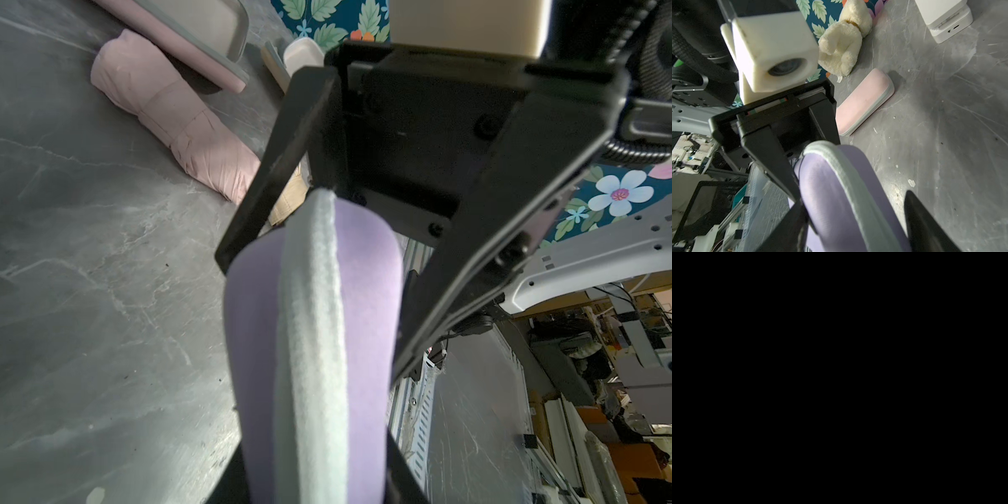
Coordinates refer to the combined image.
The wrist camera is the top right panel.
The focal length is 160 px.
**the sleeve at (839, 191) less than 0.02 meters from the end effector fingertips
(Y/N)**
N.

